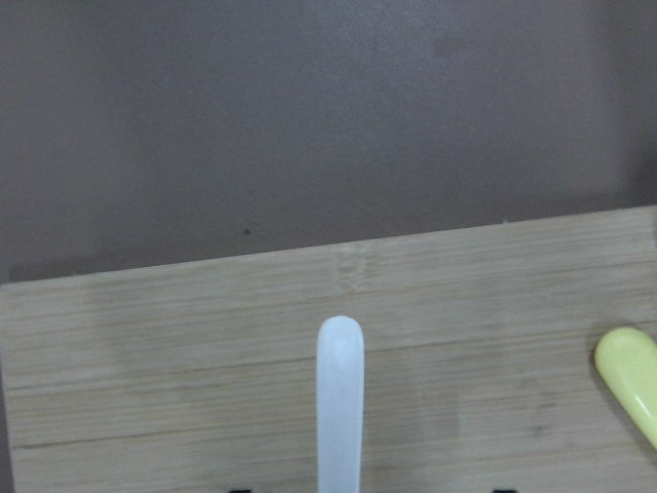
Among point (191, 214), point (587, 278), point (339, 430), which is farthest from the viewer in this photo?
point (191, 214)

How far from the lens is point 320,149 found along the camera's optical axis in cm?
19.7

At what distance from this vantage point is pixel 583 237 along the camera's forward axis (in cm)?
17.7

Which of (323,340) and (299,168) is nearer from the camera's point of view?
(323,340)

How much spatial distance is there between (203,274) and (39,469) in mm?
100

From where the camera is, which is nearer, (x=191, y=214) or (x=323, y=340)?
(x=323, y=340)

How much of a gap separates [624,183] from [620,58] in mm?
51

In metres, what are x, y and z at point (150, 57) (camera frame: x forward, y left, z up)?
(0.201, 0.076, 0.080)

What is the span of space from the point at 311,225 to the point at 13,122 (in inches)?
5.34

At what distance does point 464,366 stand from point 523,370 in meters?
0.022

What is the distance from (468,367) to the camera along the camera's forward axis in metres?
0.178

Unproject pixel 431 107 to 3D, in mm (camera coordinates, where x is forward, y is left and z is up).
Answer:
(196, -42, 57)

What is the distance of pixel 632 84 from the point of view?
19.3 centimetres

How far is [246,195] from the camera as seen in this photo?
198 millimetres

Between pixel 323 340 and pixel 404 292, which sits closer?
pixel 323 340

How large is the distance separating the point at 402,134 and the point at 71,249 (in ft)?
0.485

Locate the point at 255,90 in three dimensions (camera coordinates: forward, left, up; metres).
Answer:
(0.199, 0.031, 0.065)

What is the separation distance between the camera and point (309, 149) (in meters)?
0.198

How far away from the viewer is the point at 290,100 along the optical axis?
7.80 inches

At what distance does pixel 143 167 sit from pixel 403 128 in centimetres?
11.1

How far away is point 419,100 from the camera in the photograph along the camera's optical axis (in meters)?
0.196

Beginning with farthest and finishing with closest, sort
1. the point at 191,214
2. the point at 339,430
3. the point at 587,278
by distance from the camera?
the point at 191,214
the point at 587,278
the point at 339,430

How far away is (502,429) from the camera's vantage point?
177 millimetres
